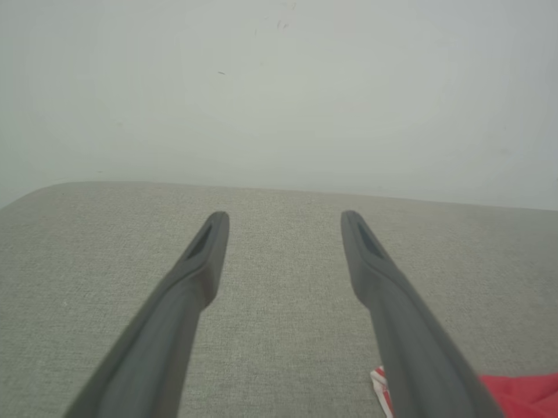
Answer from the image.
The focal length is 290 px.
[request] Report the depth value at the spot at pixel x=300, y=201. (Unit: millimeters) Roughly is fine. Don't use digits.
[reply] four hundred fifty-six millimetres
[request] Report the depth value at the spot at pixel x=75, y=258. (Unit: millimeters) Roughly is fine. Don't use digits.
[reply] three hundred fifteen millimetres
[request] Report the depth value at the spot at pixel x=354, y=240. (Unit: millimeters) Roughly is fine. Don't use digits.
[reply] eighty-seven millimetres
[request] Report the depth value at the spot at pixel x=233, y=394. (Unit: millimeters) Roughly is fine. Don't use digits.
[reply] two hundred nine millimetres
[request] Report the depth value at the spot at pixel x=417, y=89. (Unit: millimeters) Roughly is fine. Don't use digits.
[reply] five hundred sixty-three millimetres
